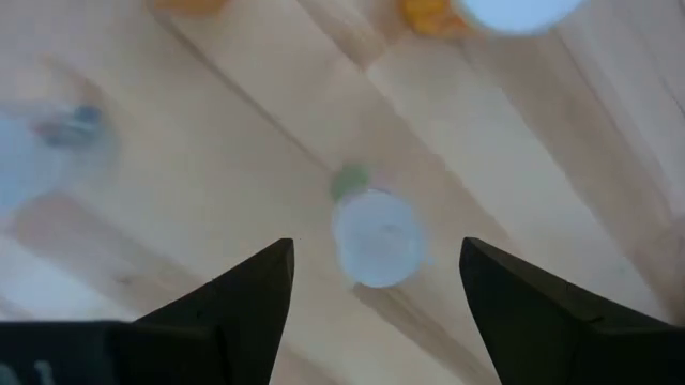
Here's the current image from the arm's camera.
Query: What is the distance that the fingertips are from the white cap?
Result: ~0.5 inches.
